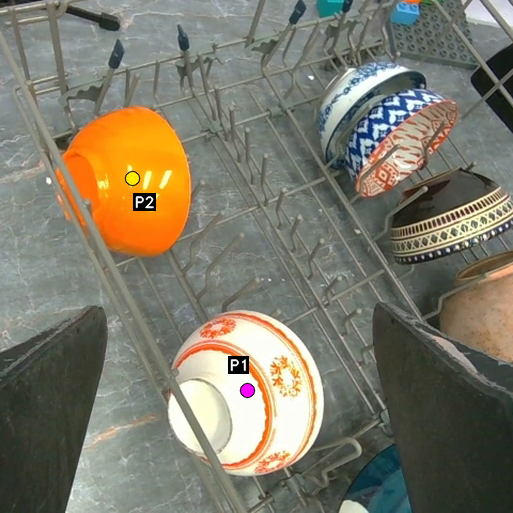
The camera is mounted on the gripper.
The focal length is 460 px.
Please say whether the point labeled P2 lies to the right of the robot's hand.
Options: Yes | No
No
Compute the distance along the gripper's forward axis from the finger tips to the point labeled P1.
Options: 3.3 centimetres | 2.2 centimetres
3.3 centimetres
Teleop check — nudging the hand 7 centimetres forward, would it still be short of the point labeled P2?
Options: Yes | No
Yes
